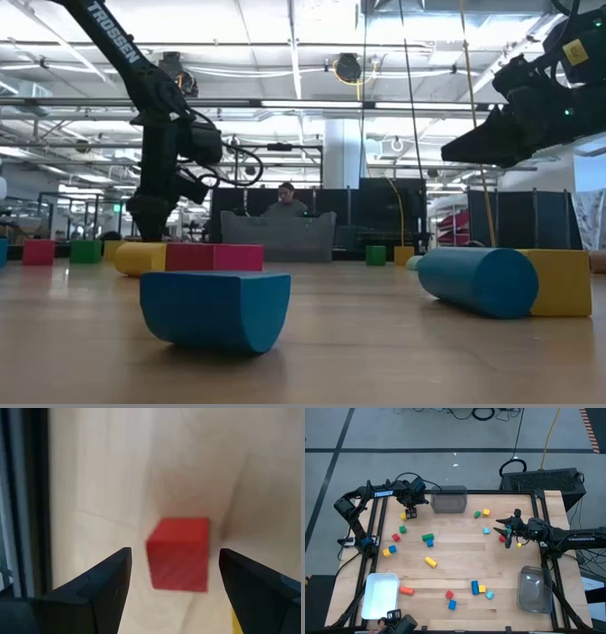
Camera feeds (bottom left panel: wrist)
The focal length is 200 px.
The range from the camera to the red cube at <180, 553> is 3.6 in.
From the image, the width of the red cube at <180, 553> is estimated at 1.1 in.
